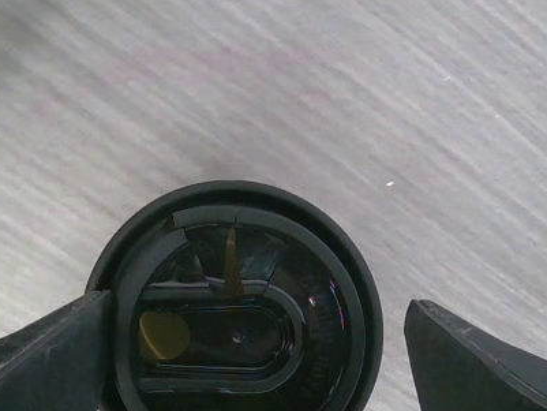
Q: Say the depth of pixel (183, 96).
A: Approximately 256 mm.
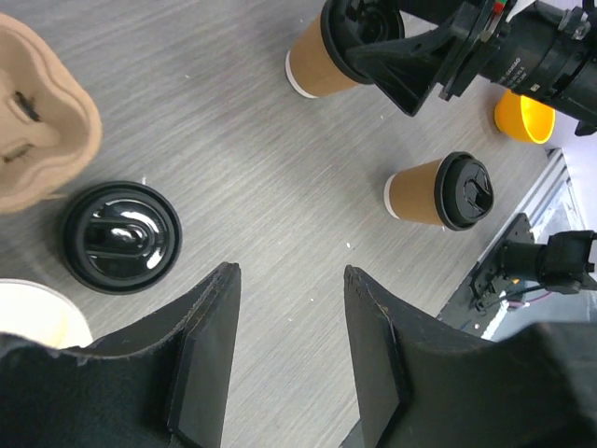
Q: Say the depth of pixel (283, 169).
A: Approximately 395 mm.
